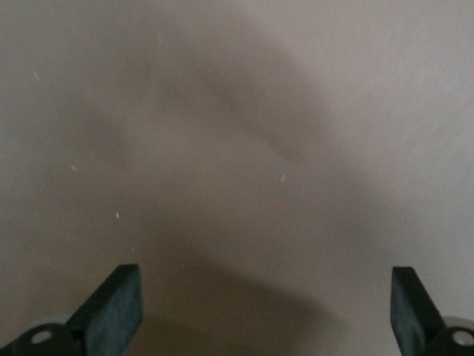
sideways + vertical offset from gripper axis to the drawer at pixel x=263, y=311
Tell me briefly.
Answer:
About 0.8 centimetres left and 6.0 centimetres down.
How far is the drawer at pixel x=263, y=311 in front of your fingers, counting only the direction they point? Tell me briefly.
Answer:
Still 9.5 centimetres.
